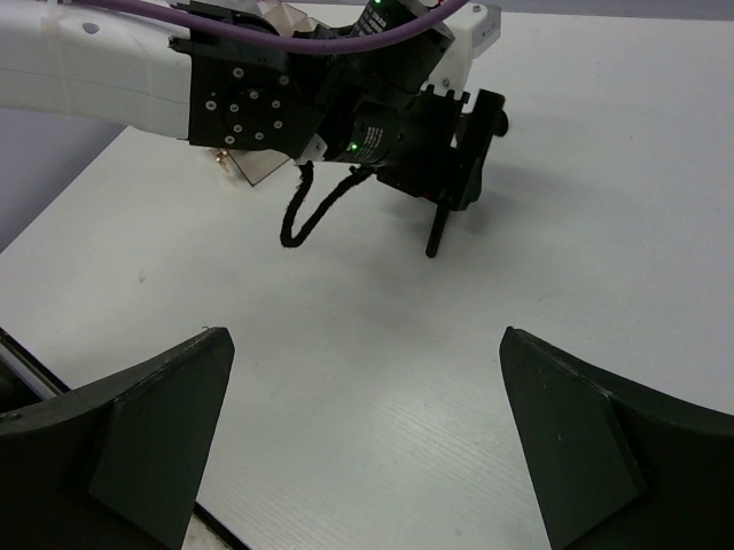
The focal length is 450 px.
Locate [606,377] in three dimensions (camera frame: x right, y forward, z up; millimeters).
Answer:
(52, 97, -23)

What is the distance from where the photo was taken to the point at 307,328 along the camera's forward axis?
1.438 ft

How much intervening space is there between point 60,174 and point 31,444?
2.685 ft

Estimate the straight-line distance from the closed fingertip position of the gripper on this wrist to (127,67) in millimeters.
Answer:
188

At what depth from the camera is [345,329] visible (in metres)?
0.425

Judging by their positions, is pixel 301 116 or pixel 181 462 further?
pixel 301 116

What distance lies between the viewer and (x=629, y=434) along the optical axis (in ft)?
0.247

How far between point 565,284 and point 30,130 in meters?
0.766

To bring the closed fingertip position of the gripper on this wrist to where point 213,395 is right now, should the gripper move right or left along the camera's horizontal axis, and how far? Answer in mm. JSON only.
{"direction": "left", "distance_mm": 44}

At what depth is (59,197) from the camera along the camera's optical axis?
69.5cm

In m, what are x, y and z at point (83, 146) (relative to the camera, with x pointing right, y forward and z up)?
(-0.462, 0.738, 0.210)

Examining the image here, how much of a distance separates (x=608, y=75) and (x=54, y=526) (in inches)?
23.63

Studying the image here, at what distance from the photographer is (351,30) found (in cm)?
27.1

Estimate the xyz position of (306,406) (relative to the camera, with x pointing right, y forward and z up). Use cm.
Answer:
(-4.9, 39.6, -11.7)

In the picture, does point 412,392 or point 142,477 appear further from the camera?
point 412,392

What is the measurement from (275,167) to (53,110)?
354 millimetres

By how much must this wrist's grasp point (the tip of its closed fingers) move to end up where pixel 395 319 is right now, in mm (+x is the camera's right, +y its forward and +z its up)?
(29, 267, -21)

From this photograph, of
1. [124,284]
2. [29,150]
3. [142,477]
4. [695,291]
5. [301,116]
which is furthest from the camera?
[29,150]

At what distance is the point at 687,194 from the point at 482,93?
0.690 feet

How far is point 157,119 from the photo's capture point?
24.6cm

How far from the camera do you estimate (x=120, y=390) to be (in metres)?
0.089

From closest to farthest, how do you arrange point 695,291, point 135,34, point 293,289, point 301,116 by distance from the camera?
1. point 135,34
2. point 301,116
3. point 695,291
4. point 293,289

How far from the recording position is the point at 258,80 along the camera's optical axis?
0.244m

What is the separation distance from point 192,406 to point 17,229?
77.1 cm

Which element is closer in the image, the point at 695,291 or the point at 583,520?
the point at 583,520

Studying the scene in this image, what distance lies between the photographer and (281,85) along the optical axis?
0.817 feet

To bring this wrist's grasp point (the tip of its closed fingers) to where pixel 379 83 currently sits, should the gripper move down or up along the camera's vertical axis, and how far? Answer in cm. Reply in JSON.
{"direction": "up", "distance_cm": 13.6}
